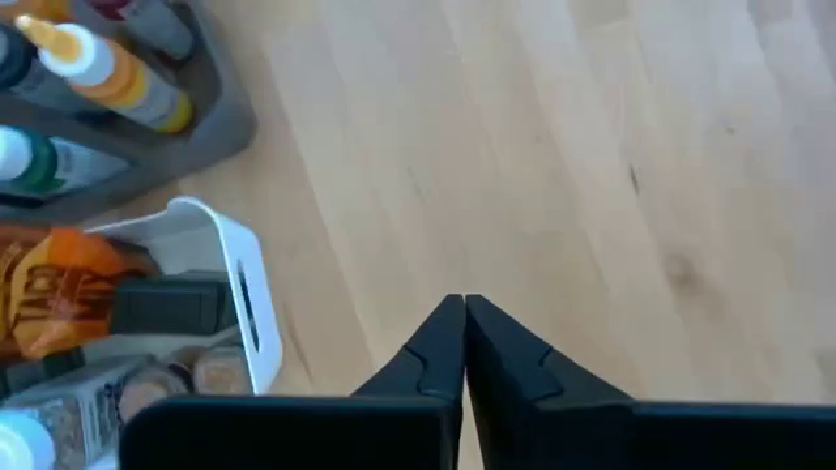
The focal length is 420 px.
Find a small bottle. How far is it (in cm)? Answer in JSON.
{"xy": [109, 76], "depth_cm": 22.8}
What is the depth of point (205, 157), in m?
0.300
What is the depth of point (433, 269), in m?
0.321
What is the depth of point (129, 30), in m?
0.265
